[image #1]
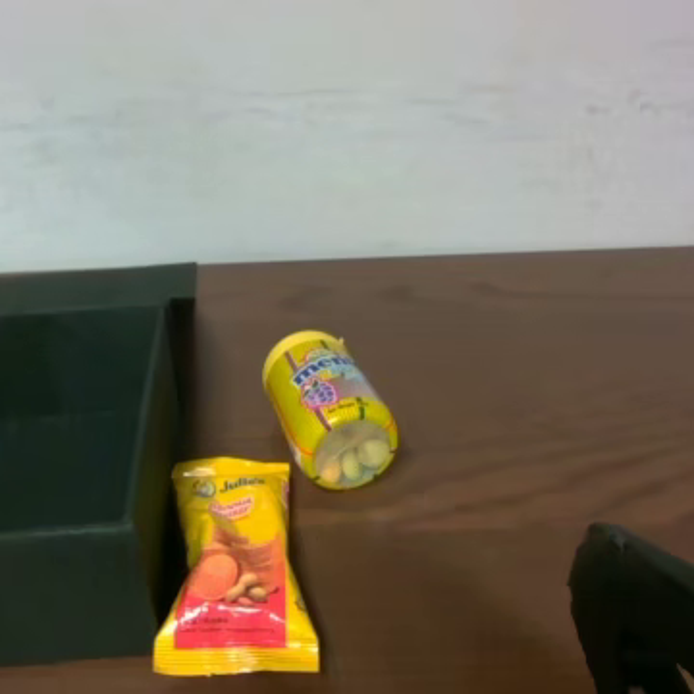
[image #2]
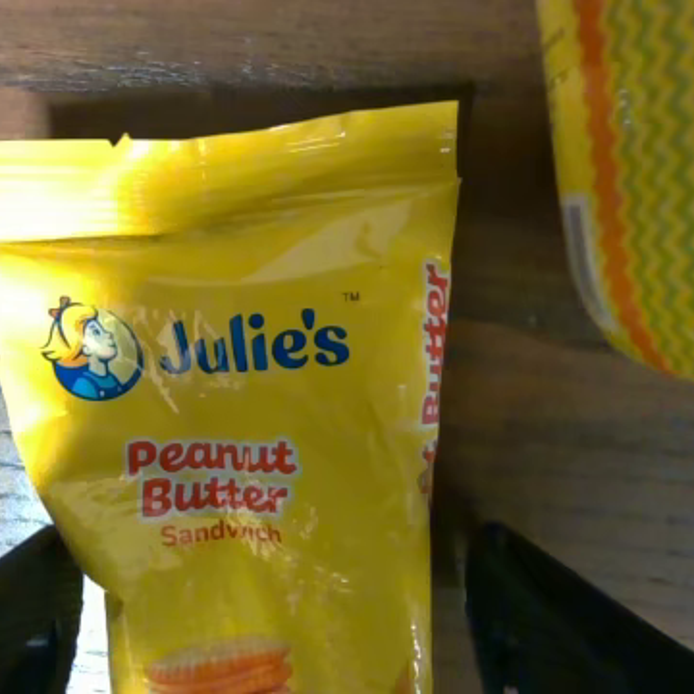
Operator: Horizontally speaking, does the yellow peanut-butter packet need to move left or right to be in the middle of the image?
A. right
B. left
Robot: A
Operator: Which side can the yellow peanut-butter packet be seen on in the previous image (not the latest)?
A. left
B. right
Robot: A
